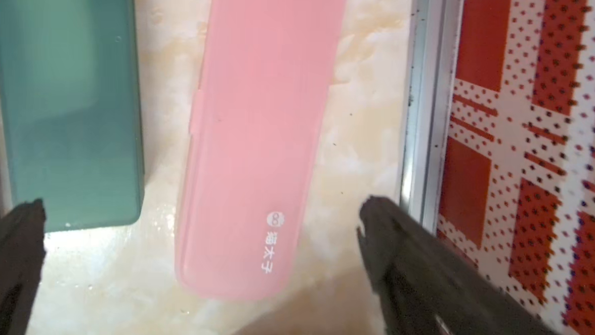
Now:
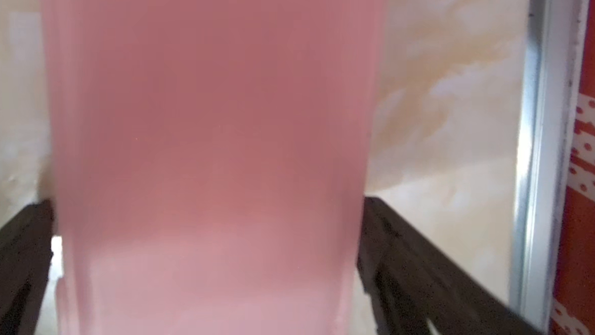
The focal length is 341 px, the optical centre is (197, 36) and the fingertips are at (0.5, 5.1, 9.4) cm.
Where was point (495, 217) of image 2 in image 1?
[392, 109]
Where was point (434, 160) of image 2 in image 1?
[366, 73]
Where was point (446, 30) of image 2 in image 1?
[375, 10]
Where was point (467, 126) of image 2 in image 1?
[382, 58]
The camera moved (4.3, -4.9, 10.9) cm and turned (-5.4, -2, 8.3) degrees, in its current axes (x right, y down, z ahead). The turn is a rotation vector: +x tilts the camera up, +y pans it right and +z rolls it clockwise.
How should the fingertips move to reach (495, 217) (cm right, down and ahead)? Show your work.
Match in image 1: (392, 109)
Lens distortion: small
Corrected for the turn = (392, 109) rotated by (5.4, 2, -8.3) degrees = (412, 47)
Disparity in y = 47 - 217 = -170 px
Pixels from centre = 47 - 36 = 11 px
Depth = (focal length * move down - pixels from centre * move ahead) / disparity = (341 * (-4.9) - 11 * 10.9) / (-170) = (-1670.9 - 119.9) / (-170) = -1790.8 / (-170) = 10.5 cm
Right of the camera: about 9.2 cm
Down from the camera: about 5.2 cm
Offset = (right, down, depth) - fingertips = (9.2, 5.2, 10.5) - (0.5, 5.1, 9.4) = (8.7, 0.1, 1.1) cm
Between the fingers? no
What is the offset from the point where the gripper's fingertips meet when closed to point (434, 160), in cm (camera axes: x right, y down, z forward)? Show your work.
Match in image 1: (366, 73)
Lens distortion: small
Corrected for the turn = (366, 73) rotated by (5.4, 2, -8.3) degrees = (382, 15)
Disparity in y = 15 - 160 = -145 px
Pixels from centre = 15 - 36 = -21 px
Depth = (focal length * move down - pixels from centre * move ahead) / disparity = (341 * (-4.9) - (-21) * 10.9) / (-145) = (-1670.9 - (-228.9)) / (-145) = -1442 / (-145) = 9.9 cm
Right of the camera: about 6.9 cm
Down from the camera: about 3.4 cm
Offset = (right, down, depth) - fingertips = (6.9, 3.4, 9.9) - (0.5, 5.1, 9.4) = (6.4, -1.7, 0.5) cm
Between the fingers? no
